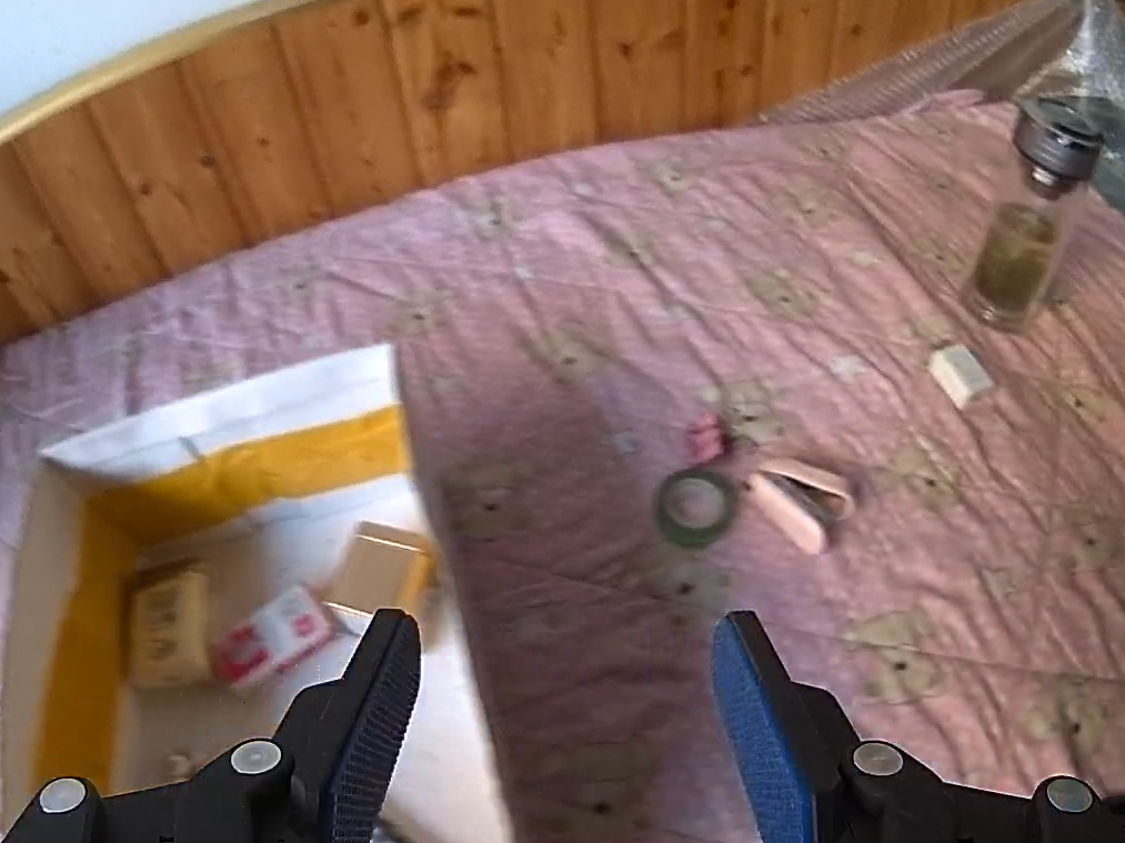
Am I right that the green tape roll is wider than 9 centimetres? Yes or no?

No

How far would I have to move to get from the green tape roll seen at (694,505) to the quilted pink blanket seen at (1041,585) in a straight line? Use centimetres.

22.9 centimetres

